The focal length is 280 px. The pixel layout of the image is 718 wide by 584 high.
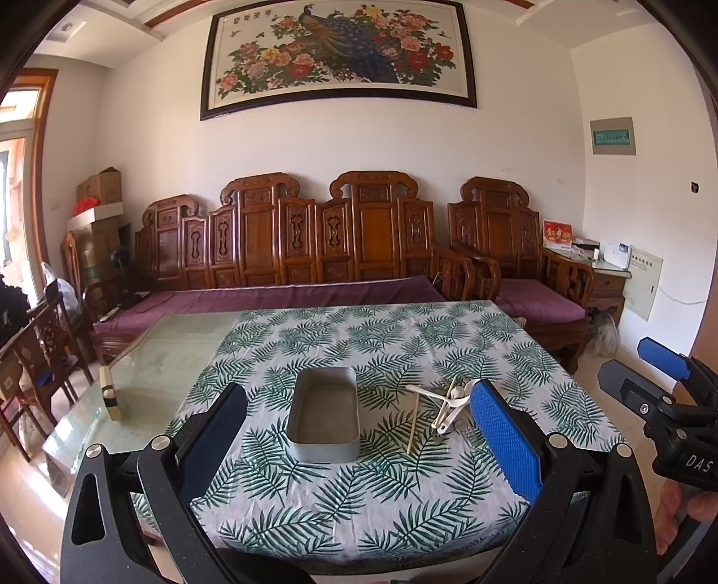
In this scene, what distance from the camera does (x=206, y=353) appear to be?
71.7cm

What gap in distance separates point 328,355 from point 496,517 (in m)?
0.550

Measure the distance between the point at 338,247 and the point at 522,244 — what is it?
121.4 cm

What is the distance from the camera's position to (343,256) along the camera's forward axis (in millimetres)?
1589

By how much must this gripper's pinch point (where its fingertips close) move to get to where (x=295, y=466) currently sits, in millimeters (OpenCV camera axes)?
(-106, 236, 269)

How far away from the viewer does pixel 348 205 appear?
1.544m

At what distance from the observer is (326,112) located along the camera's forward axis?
4.494ft

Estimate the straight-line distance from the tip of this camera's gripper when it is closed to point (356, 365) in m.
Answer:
0.553

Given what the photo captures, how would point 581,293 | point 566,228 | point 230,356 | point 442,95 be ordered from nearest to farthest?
point 230,356
point 581,293
point 442,95
point 566,228

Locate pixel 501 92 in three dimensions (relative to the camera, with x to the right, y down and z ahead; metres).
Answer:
(0.976, -1.460, 1.279)

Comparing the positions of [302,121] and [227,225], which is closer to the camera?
[302,121]

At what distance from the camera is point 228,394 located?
3.89 inches

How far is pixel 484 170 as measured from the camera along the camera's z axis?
1.506 metres

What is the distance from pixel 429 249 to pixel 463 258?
1.640 ft

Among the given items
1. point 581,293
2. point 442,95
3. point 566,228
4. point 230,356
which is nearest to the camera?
point 230,356

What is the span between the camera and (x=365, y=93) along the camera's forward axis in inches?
51.79

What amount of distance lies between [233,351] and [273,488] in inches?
18.23

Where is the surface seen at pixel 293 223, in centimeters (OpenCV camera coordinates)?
(-38.4, -48.9, 155.2)

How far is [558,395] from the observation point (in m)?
0.501

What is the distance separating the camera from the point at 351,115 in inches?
54.49

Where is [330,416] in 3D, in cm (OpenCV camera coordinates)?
(-5.6, 21.7, 51.2)

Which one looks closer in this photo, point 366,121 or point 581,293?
point 581,293

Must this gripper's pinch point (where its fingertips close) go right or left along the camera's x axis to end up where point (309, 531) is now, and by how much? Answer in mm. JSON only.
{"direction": "left", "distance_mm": 69}

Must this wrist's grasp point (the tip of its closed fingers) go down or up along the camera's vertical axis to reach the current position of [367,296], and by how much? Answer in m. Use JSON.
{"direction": "up", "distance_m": 0.083}

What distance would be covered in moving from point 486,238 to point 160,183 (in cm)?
226.5

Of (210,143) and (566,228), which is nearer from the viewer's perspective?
(210,143)

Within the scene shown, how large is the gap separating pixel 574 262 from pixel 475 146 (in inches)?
37.36
